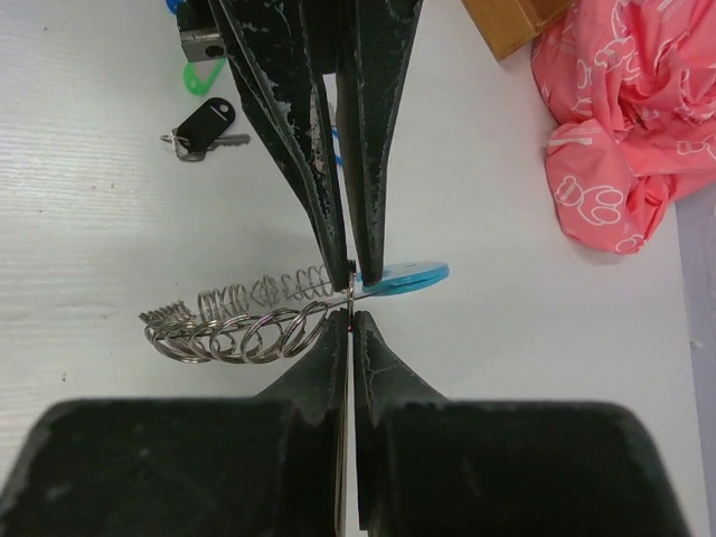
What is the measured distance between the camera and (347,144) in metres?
0.119

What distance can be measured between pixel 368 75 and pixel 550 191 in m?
0.397

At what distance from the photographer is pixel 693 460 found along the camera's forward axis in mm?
515

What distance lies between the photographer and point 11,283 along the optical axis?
0.243 metres

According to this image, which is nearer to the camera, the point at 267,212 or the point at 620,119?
the point at 267,212

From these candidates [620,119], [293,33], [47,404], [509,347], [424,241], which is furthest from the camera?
[620,119]

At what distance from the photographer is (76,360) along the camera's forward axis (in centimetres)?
25.3

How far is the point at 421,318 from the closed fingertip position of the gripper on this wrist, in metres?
0.221

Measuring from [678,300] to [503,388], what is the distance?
0.305 m

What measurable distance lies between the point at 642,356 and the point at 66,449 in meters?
0.582

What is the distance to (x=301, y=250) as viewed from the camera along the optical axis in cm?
32.1

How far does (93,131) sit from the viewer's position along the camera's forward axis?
0.879ft

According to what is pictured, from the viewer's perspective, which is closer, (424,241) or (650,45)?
(424,241)

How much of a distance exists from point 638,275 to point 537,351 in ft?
0.616

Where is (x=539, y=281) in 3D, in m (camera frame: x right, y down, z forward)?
(0.179, 0.011, 0.428)

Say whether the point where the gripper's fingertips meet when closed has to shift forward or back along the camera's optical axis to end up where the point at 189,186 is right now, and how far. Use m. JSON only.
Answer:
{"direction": "forward", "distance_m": 0.141}

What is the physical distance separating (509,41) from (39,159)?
394 millimetres

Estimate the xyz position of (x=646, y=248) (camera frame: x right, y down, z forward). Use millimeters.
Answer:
(342, -25, 513)

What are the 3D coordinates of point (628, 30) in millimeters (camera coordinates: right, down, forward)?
(261, -231, 417)

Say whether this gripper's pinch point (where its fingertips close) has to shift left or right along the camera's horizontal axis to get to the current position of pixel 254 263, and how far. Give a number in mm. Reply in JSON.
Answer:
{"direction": "left", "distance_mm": 70}

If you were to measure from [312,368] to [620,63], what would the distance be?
1.370ft

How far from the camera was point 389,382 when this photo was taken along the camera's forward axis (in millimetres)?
87

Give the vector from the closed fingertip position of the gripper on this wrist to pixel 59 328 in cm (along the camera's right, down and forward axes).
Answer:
(-17.1, 1.7, 10.2)

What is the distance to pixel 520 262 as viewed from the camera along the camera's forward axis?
0.419 meters

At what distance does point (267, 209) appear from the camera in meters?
0.313

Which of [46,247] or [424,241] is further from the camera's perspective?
[424,241]

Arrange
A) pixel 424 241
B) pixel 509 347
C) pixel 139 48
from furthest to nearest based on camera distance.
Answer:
1. pixel 509 347
2. pixel 424 241
3. pixel 139 48
